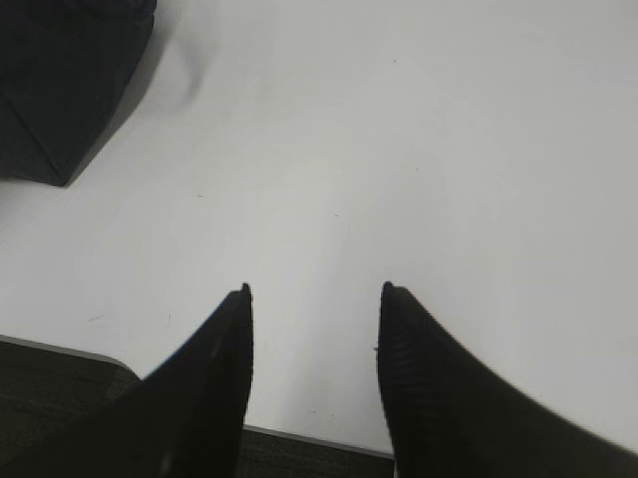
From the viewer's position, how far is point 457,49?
1.739 feet

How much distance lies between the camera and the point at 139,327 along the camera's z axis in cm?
33.8

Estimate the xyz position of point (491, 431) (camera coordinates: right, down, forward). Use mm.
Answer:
(23, 28, 65)

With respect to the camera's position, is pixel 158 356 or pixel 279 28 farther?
pixel 279 28

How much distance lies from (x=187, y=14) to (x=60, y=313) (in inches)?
13.69

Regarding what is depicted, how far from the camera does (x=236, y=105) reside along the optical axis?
1.516 ft

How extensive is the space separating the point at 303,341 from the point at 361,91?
10.33 inches

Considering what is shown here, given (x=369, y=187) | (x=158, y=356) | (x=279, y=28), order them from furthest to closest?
(x=279, y=28), (x=369, y=187), (x=158, y=356)

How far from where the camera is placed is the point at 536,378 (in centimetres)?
33.4

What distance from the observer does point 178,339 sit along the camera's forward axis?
335mm

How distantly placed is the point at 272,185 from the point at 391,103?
0.153 meters

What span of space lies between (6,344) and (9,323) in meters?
0.014

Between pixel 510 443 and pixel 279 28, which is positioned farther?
pixel 279 28

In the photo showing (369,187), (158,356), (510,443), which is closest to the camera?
(510,443)

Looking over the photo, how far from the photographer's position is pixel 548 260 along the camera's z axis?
0.388m

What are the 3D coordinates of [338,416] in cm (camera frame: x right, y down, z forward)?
(1.1, 12.5, 31.3)

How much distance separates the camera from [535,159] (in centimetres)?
44.7

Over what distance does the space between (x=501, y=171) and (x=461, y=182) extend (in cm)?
4.1

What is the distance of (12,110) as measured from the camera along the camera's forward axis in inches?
12.78

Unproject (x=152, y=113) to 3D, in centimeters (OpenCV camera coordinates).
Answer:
(-15.5, -9.9, 44.9)

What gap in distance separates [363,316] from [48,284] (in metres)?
0.226

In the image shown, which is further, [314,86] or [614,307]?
[314,86]

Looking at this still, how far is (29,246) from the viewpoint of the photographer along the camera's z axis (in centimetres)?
36.7
